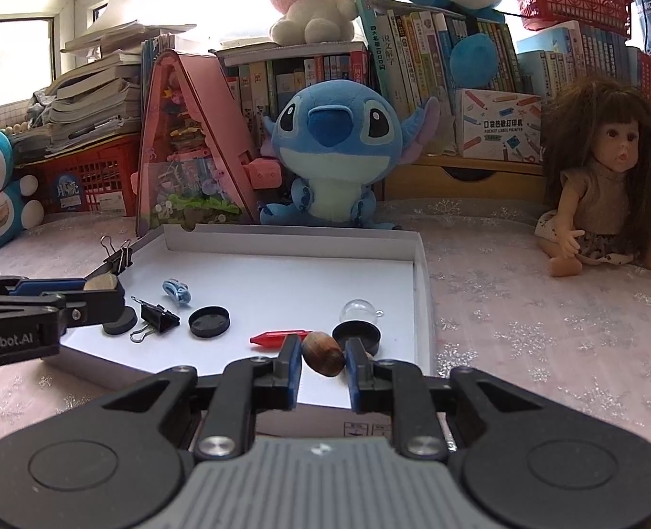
Relative to the camera, the surface at x=527, y=239 sits at a depth of 399 millimeters.
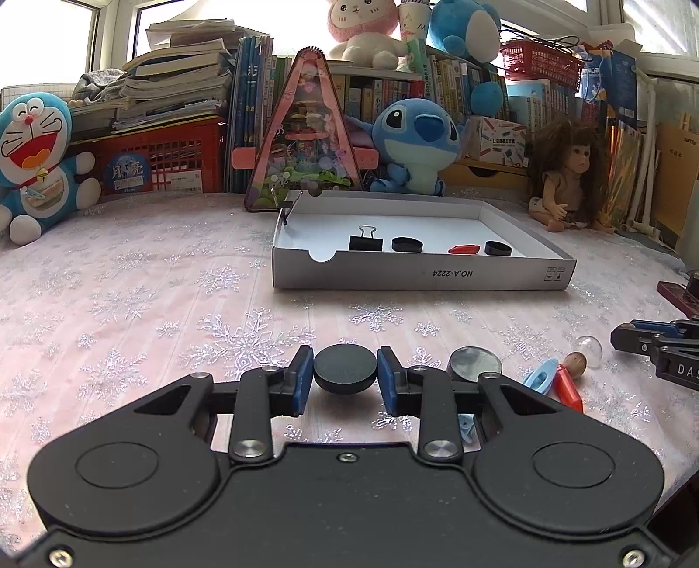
Relative to the camera, the surface at x=471, y=43 sits at a depth of 530 millimeters.
